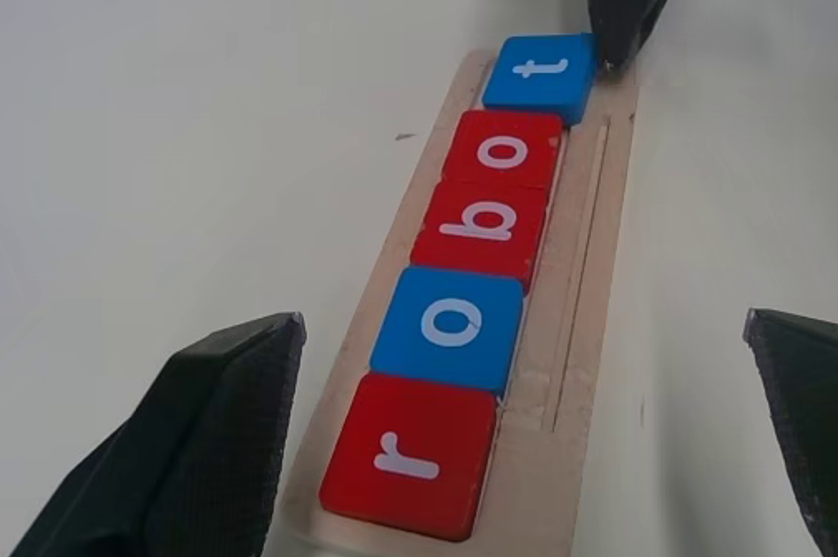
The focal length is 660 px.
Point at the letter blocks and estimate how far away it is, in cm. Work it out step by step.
Pixel: (472, 294)
Edges: (385, 314), (515, 339)
Apparent size = √((515 − 385)² + (339 − 314)²) = 132 px
Physical size ≈ 2.8 cm
Distance = focal length × physical size ÷ apparent size = 660 × 2.8 ÷ 132 = 14.0 cm
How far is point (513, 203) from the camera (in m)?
0.156
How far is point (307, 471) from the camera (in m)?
0.122
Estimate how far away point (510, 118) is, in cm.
17.7
